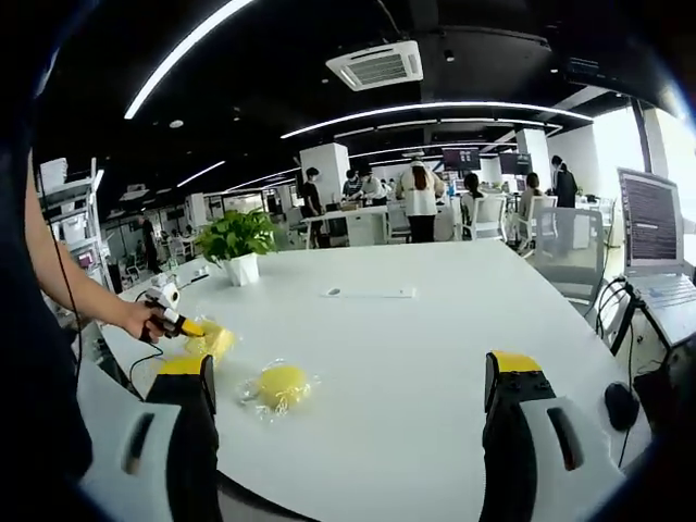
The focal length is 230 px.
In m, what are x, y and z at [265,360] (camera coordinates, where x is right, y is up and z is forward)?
(-0.175, -0.216, 0.423)

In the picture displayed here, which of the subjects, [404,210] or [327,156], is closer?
[404,210]

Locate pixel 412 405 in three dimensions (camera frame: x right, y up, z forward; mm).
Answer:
(92, -215, 275)

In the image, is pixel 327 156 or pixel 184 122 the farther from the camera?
pixel 327 156

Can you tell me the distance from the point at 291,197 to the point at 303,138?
60.85 inches

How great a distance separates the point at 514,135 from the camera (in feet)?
14.585

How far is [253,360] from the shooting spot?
42.1 cm

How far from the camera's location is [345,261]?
1037 mm

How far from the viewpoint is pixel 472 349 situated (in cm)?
35.9

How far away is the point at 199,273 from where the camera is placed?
117.5cm

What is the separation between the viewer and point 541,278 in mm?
531

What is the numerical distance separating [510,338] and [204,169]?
6.021 m

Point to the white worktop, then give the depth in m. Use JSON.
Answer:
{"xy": [436, 326], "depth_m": 0.457}

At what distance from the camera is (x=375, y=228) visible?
3373mm

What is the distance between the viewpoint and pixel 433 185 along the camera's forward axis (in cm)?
254.5

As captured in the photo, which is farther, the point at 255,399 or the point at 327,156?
the point at 327,156

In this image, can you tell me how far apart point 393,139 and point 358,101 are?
2.587 metres

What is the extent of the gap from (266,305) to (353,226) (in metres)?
2.737
